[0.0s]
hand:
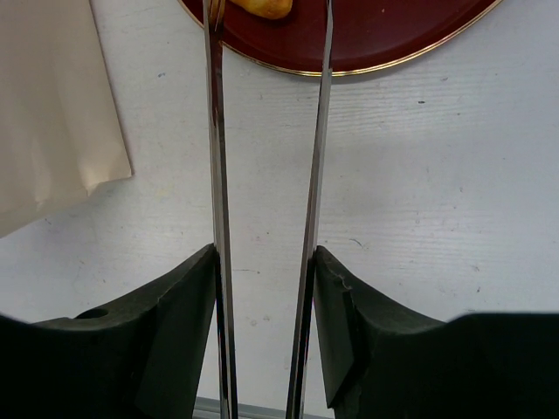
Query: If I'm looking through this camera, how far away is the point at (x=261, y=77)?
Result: about 283 mm
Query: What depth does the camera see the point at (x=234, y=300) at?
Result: about 341 mm
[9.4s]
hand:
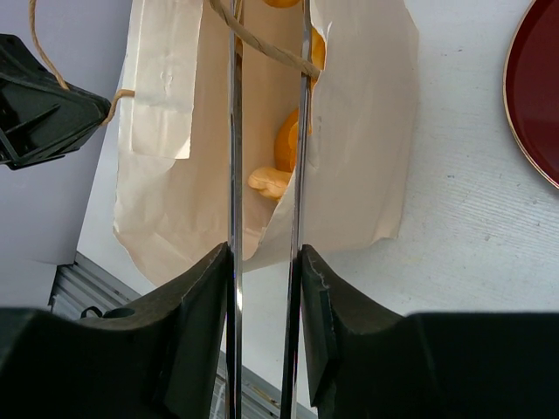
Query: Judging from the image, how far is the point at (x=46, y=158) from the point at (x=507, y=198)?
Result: about 437 mm
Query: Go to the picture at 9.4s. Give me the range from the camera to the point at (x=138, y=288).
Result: about 651 mm
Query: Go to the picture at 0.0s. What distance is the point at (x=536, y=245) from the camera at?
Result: about 257 mm
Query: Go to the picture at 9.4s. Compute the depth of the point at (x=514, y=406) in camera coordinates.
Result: about 29 mm
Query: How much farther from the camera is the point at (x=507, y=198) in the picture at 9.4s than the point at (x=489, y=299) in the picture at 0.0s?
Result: 81 mm
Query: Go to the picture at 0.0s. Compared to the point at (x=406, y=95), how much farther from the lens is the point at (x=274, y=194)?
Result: about 46 mm
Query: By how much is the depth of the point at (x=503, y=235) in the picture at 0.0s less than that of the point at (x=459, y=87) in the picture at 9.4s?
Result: 127 mm
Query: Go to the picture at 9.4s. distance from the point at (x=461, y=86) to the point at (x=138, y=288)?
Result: about 618 mm
